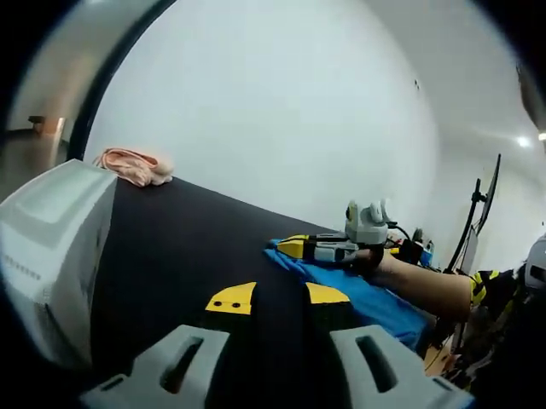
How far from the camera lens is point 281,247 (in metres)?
0.304

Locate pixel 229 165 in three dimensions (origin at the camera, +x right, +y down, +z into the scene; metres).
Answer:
(-0.161, -0.135, 0.598)

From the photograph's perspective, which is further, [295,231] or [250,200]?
[250,200]

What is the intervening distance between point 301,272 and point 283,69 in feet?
2.237

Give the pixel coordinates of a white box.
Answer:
(51,256)

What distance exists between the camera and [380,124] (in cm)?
87.3

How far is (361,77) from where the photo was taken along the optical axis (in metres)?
0.709

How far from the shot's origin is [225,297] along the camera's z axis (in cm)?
8.7

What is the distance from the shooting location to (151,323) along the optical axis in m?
0.083

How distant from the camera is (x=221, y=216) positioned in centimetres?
39.1

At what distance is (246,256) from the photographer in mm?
264

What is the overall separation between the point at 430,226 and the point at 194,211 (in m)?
2.722

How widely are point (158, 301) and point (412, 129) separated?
1716 mm

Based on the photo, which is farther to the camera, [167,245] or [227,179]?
[227,179]

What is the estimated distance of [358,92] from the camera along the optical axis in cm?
73.1

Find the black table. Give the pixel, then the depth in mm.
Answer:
(196, 239), 241 mm

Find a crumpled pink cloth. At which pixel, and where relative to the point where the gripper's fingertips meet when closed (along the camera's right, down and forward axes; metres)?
[132, 164], offset (-0.298, -0.134, 0.157)

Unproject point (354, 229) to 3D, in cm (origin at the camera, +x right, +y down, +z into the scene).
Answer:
(12.3, 3.9, 26.5)

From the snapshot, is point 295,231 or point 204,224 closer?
point 204,224

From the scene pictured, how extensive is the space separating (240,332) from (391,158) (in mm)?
1298

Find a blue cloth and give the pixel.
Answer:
[375, 302]
